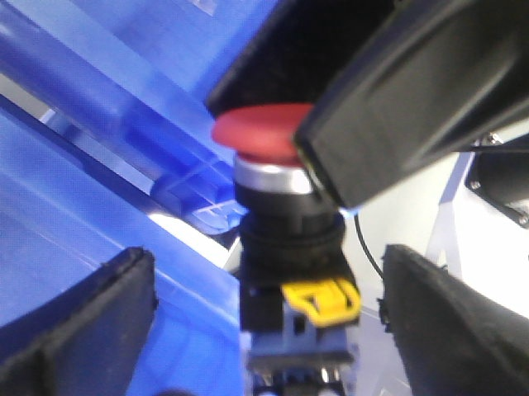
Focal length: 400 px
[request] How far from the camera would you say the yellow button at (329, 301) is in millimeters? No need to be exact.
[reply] About 89 mm.
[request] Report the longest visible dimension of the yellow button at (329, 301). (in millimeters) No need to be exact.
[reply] It comes to about 16 mm.
